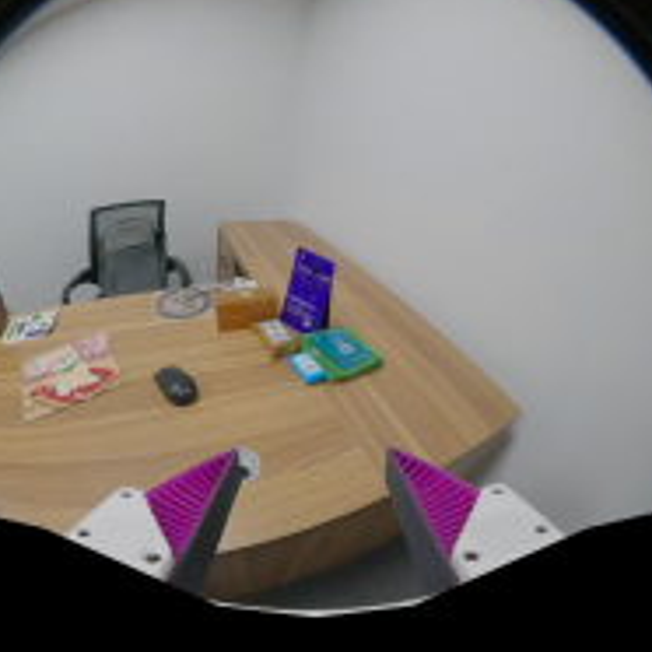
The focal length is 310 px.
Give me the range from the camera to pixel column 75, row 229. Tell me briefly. It's roughly 133.6 cm from the lens.
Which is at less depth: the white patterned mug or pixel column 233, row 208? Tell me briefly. The camera can't see the white patterned mug from here.
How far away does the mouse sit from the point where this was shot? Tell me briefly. Roughly 49.3 cm from the viewpoint.
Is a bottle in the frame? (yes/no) no
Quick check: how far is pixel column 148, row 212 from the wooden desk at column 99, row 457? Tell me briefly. Roughly 130.6 cm.
